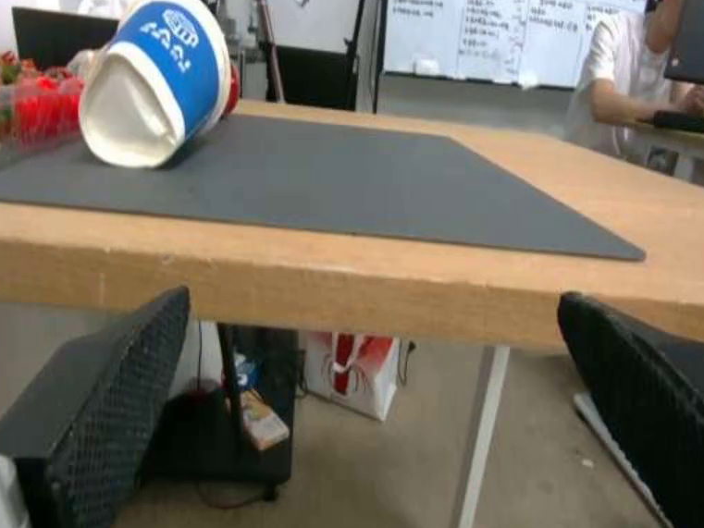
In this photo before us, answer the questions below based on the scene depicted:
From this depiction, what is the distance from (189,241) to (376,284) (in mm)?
79

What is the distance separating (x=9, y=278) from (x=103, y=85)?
0.124 m

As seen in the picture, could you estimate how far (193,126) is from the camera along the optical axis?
29.4 cm

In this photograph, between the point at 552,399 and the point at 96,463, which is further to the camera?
the point at 552,399

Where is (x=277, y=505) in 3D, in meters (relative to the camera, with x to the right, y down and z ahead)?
(-0.184, 0.445, 1.084)

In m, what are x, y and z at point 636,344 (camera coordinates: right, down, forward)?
(0.059, 0.013, 0.096)

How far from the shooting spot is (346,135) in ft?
1.646

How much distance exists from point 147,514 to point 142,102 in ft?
3.166

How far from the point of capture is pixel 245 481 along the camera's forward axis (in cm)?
105.6

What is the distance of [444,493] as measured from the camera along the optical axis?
119.3 centimetres

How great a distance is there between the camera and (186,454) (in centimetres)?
107.1

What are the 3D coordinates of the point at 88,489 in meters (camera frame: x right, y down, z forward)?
(-0.041, 0.027, 0.068)

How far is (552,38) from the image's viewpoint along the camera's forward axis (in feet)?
8.334

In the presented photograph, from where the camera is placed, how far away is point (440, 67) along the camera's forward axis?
99.46 inches

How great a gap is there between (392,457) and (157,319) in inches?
49.89

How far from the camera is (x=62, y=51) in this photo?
0.647 m

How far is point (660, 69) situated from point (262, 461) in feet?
5.573

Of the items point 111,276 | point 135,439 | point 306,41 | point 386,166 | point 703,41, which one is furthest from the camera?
point 306,41

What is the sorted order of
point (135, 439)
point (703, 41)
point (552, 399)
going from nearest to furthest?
1. point (135, 439)
2. point (703, 41)
3. point (552, 399)

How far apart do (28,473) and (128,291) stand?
120 millimetres

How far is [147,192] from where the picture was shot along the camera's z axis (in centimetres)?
23.6

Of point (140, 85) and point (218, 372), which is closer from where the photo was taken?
point (140, 85)

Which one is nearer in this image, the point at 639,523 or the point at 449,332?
the point at 449,332
